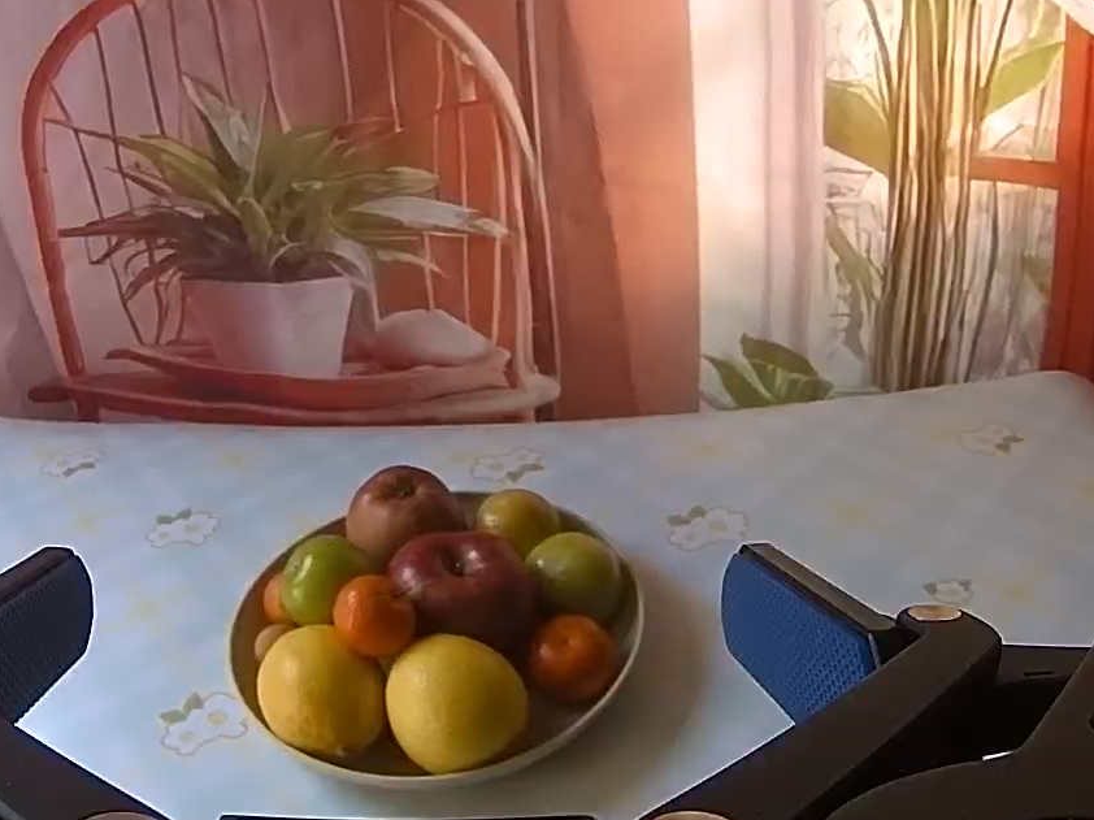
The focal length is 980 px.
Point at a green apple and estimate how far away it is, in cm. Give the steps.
Location: (578, 568)
Opposite edges: (527, 561), (624, 586)
Apparent size = √((624 - 527)² + (586 - 561)²) = 100 px
True size ≈ 4.7 cm
Depth = focal length · true size / apparent size = 980 · 4.7 / 100 = 46.1 cm
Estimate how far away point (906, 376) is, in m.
0.685
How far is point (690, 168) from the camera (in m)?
0.649
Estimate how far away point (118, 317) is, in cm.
79.0
